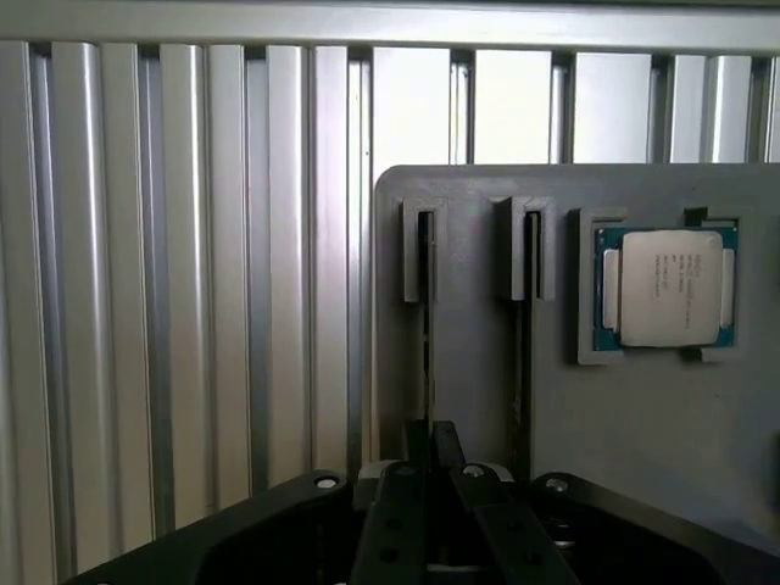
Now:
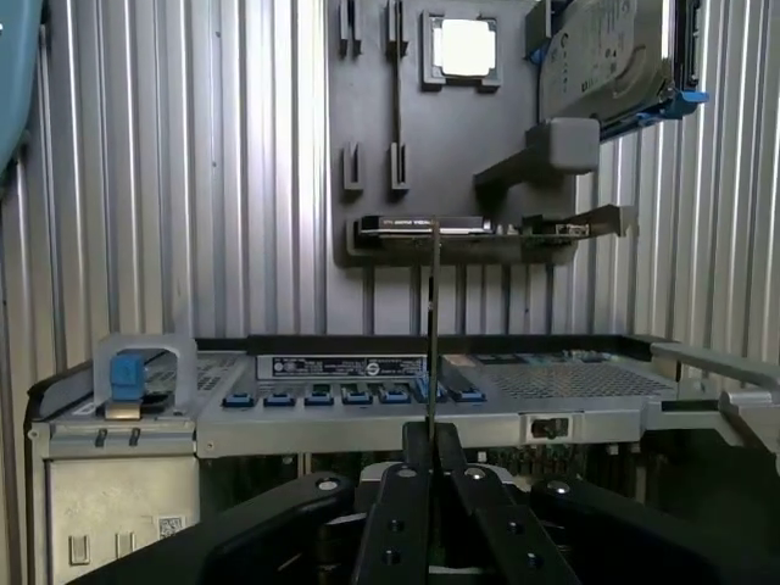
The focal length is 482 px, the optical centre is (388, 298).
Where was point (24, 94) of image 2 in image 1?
out of view
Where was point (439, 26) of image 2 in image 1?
[614, 245]
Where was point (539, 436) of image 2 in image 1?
out of view
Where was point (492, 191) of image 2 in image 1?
hidden
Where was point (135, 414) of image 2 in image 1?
out of view
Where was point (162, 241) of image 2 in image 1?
out of view
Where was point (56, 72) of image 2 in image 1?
out of view
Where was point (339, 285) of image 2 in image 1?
out of view
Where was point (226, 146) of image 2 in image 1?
[177, 476]
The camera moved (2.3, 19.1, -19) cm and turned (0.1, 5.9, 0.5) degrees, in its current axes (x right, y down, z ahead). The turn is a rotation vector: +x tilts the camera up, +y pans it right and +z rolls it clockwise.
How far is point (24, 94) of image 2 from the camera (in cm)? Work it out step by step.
In image 1: out of view, so can't triangulate
Depth ≈ 31.6 cm
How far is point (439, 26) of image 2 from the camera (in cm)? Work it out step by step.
In image 1: (614, 245)
Lens distortion: small
Without the rotation = (614, 245) rotated by (-0.1, -5.9, -0.5) degrees = (556, 246)
Shift in y = 246 - 26 = 220 px
Pixels from centre = 246 - 298 = -52 px
Depth = (focal length * move down - pixels from centre * move ahead) / shift = (482 * 19.1 - (-52) * (-19)) / 220 = (9206.2 - 988) / 220 = 8218.2 / 220 = 37.4 cm
